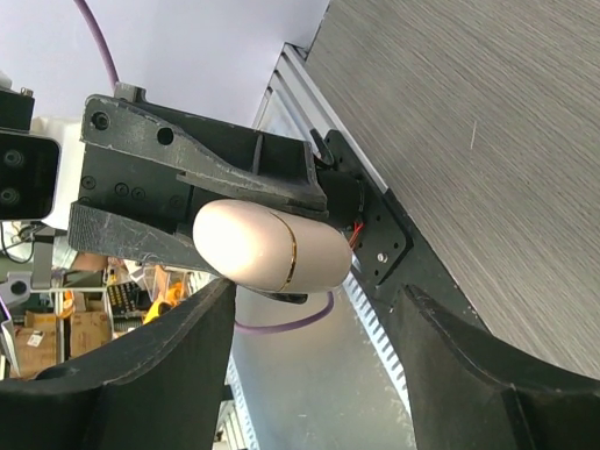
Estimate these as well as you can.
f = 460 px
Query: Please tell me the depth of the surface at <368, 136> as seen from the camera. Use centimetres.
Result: 50.5cm
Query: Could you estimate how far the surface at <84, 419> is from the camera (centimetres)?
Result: 5.4cm
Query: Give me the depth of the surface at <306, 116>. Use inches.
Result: 24.4in
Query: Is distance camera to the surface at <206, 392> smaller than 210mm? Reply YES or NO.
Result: YES
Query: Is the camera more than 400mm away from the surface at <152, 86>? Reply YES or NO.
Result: YES
